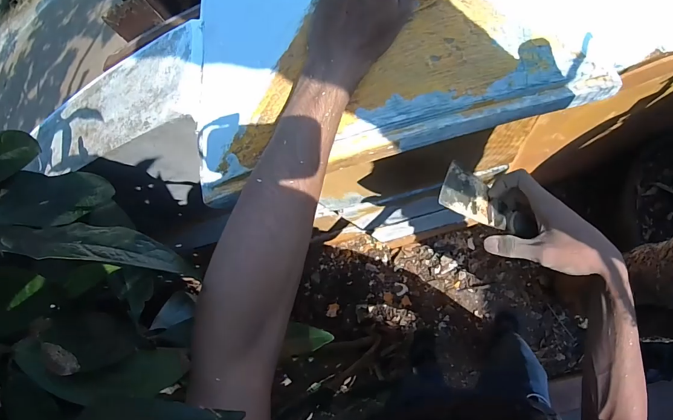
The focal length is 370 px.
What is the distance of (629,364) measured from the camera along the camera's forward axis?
0.887ft

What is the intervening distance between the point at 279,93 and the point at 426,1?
0.169 meters

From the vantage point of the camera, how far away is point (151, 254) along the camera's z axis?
0.766 ft

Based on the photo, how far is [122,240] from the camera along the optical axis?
0.228 m

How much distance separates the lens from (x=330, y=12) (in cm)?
29.4

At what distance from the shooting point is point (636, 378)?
26.6cm

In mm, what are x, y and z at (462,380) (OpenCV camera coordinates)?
(453, 658, 1250)

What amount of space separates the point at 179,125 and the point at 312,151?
0.862 feet

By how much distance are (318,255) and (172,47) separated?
1.257 meters

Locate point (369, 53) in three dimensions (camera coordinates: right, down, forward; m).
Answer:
(0.024, -0.136, 0.302)

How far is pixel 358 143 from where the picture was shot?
0.372m

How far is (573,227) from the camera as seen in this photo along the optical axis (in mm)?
307

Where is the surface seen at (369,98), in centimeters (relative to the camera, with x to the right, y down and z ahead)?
(2.9, -10.7, 34.6)

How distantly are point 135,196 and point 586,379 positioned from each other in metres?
0.772

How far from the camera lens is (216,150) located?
0.391 meters

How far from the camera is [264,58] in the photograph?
1.172 ft

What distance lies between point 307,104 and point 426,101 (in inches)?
4.80
